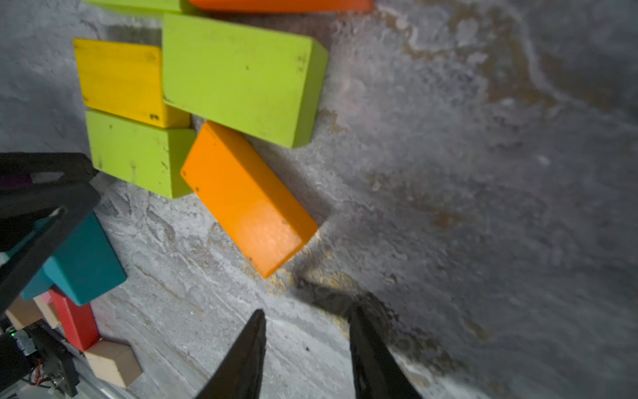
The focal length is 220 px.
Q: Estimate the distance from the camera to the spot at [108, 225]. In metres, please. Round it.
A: 0.16
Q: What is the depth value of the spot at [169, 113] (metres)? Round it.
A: 0.09
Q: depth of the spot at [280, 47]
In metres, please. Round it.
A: 0.07
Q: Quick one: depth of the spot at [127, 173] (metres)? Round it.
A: 0.11
